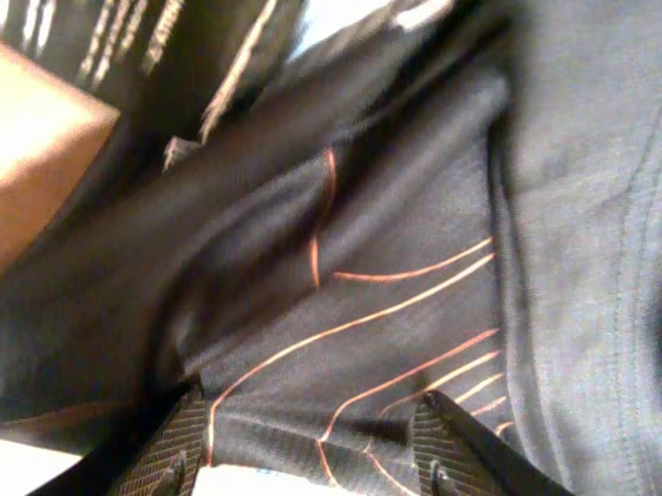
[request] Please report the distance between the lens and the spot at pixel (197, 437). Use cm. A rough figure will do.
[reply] 9 centimeters.
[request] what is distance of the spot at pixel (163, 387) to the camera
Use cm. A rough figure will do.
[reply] 9 centimeters.
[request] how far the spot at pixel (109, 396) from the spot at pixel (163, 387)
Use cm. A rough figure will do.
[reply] 1 centimeter.
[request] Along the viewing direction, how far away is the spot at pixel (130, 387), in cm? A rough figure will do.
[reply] 9 centimeters.
